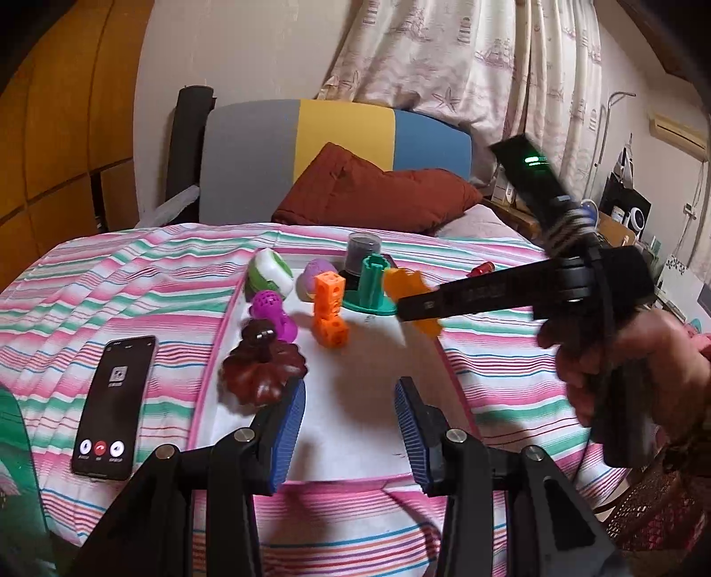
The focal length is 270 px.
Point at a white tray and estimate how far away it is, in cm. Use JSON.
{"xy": [349, 435], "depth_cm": 18.0}
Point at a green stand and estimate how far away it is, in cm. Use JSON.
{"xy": [369, 299], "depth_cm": 29.1}
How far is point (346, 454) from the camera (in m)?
0.168
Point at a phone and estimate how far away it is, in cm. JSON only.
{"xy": [132, 353], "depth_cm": 20.1}
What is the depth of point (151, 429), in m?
0.154
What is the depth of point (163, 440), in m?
0.150
